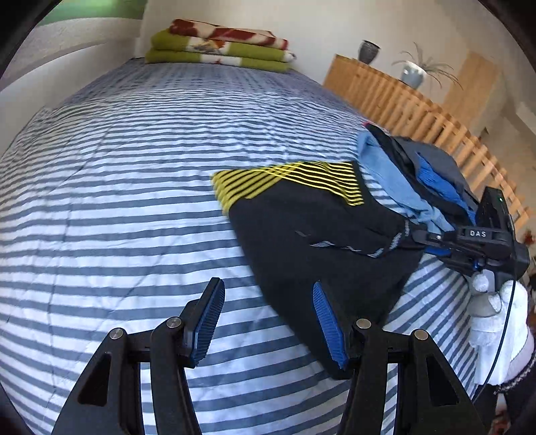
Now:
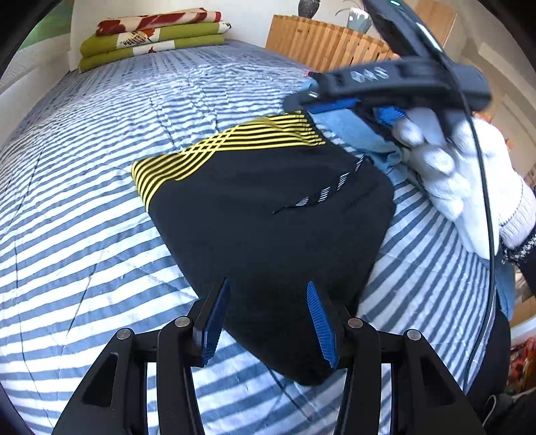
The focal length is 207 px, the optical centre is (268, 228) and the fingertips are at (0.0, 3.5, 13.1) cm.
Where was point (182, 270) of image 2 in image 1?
[253, 270]
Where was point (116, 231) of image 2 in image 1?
[195, 223]
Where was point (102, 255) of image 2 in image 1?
[177, 240]
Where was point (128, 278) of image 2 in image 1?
[202, 266]
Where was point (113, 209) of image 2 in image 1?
[194, 204]
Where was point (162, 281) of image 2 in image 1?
[236, 275]
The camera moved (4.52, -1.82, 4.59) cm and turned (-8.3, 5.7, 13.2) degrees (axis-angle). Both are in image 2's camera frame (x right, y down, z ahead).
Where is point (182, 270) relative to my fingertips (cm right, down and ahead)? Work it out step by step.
Match in image 1: (253, 270)
Lens distortion: too large to triangulate
Depth ≈ 15.7 cm
Right of the camera ≈ -7.0 cm
Down from the camera ≈ 3.4 cm
Offset = (right, down, depth) − fingertips = (-7.0, 3.4, 15.7) − (0.0, 3.5, 13.1) = (-7.0, -0.1, 2.6) cm
Between the fingers? no
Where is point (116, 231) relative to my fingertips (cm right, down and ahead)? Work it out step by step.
Match in image 1: (195, 223)
Lens distortion: too large to triangulate
Depth ≈ 16.5 cm
Right of the camera ≈ -15.1 cm
Down from the camera ≈ 0.2 cm
Offset = (right, down, depth) − fingertips = (-15.1, 0.2, 16.5) − (0.0, 3.5, 13.1) = (-15.1, -3.3, 3.4) cm
Between the fingers? no
